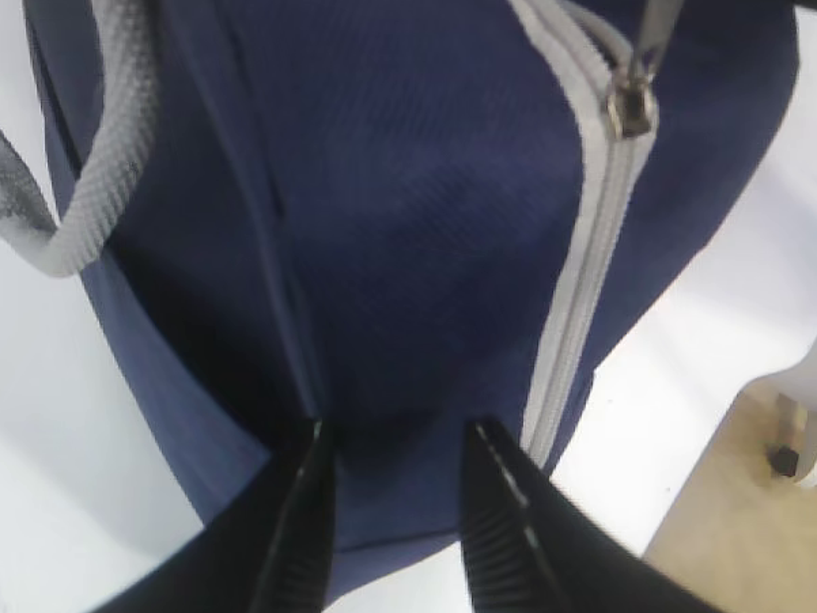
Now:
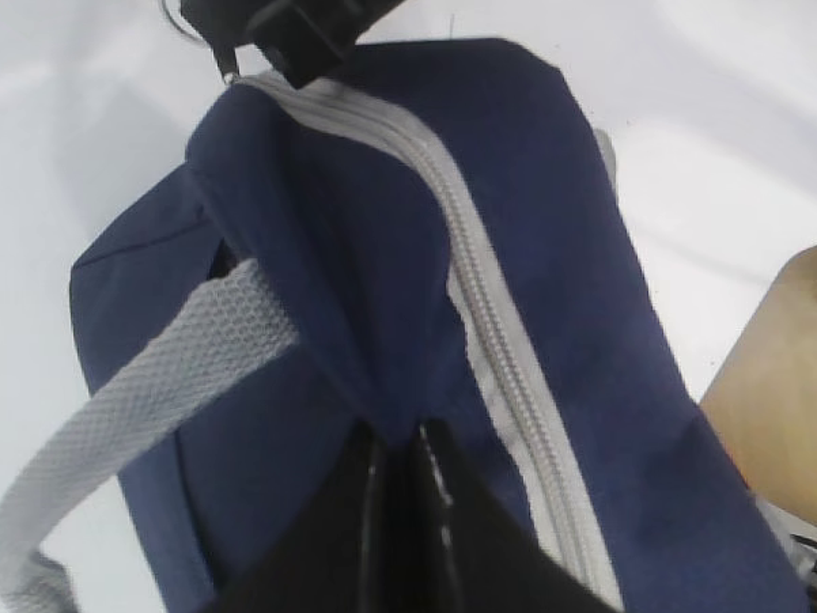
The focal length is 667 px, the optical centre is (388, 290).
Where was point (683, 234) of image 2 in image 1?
[643, 334]
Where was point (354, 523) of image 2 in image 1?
on the gripper
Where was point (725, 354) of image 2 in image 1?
[688, 471]
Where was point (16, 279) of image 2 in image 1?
out of view
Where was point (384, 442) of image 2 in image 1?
on the gripper
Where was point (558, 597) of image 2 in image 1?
on the gripper
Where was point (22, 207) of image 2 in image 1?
out of view
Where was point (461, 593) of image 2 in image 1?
on the gripper
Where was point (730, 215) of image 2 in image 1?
[691, 322]
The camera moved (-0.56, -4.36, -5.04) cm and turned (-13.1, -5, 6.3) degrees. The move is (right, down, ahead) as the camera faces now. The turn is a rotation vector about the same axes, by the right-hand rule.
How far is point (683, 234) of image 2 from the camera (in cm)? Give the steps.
Same point in image 1: (643, 334)
Lens distortion: small
Corrected for the turn = (643, 334) rotated by (13.1, 5, -6.3) degrees = (712, 146)
Disparity in y = 146 - 234 = -88 px
Pixels from centre = 146 - 290 = -144 px
Depth = (focal length × move down - pixels from centre × move ahead) / disparity = (667 × (-4.36) - (-144) × (-5.04)) / (-88) = (-2908.12 - 725.76) / (-88) = -3633.88 / (-88) = 41.3 cm
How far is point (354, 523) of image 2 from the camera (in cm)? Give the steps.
Same point in image 1: it moves with the camera, so can't triangulate
Depth by eye ≈ 8.2 cm
